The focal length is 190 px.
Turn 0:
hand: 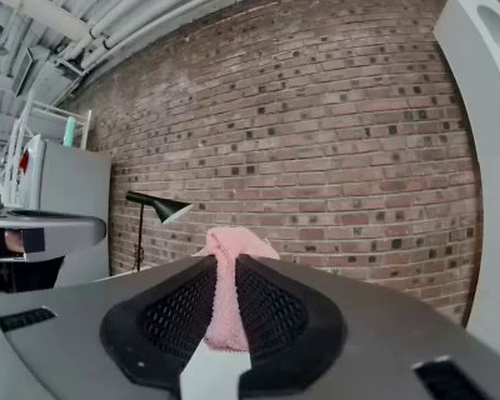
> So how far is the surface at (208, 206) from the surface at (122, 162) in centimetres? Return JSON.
{"answer_cm": 82.3}
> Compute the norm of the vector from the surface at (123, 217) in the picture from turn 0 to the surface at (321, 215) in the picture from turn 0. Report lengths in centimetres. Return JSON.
{"answer_cm": 127.5}
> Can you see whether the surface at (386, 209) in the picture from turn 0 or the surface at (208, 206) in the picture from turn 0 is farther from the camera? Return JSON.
{"answer": "surface at (208, 206) in the picture from turn 0"}
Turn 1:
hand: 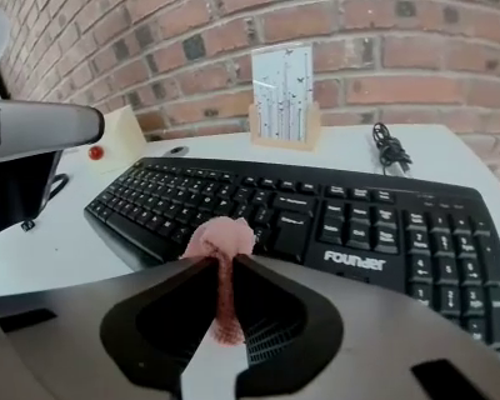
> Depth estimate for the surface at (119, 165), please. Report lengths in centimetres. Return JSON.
{"answer_cm": 33.4}
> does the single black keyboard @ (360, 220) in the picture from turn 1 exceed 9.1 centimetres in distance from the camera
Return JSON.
{"answer": true}
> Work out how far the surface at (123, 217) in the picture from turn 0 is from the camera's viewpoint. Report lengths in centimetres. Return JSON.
{"answer_cm": 119.8}
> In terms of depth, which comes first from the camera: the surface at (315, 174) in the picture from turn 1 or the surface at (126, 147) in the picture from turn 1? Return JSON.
{"answer": "surface at (315, 174) in the picture from turn 1"}
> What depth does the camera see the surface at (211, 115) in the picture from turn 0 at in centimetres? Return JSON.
{"answer_cm": 94.8}
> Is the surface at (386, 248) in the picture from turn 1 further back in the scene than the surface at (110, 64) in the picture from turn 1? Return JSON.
{"answer": false}
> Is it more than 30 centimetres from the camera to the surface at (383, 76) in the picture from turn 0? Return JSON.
{"answer": true}
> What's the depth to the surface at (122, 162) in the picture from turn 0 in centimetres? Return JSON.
{"answer_cm": 119.9}
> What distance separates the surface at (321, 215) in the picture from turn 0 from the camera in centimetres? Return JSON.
{"answer_cm": 80.0}
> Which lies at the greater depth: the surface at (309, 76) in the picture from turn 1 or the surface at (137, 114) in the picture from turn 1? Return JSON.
{"answer": "surface at (137, 114) in the picture from turn 1"}
